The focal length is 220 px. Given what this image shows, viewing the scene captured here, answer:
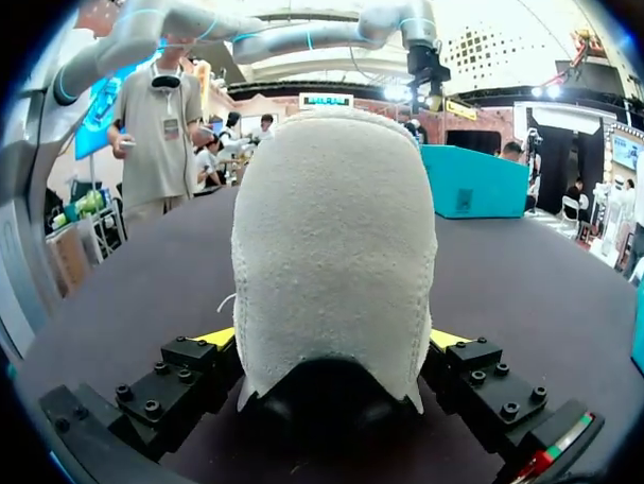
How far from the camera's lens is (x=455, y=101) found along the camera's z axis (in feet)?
14.667

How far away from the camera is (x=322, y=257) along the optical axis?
0.049m

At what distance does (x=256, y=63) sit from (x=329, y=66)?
209.8 centimetres

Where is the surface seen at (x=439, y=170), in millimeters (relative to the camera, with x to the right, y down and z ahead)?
(232, -145, 385)

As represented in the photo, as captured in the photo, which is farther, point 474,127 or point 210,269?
point 474,127

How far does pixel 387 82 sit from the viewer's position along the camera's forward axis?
495.8cm

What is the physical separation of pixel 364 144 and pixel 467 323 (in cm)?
16.0

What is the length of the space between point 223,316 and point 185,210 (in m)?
0.477

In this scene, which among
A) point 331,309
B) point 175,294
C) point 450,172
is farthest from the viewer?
point 450,172

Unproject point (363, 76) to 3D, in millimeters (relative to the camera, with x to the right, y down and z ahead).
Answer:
(1119, -4767, 5072)

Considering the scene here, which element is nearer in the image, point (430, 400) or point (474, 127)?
point (430, 400)

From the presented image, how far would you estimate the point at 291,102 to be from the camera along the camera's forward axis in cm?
564.1

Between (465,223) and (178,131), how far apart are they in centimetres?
111.4

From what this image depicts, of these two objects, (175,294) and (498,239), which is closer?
(175,294)

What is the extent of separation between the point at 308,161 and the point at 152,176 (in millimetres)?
992

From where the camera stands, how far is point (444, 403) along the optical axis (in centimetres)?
6.0

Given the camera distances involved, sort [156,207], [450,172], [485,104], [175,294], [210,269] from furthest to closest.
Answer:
[485,104]
[156,207]
[450,172]
[210,269]
[175,294]

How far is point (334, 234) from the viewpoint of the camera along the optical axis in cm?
4.9

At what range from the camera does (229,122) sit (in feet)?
8.643

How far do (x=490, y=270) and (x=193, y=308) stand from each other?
31.1cm

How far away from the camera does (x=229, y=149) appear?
8.561ft

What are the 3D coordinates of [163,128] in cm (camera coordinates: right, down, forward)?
(-69.7, -49.7, 70.3)

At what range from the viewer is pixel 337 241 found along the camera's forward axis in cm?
4.9
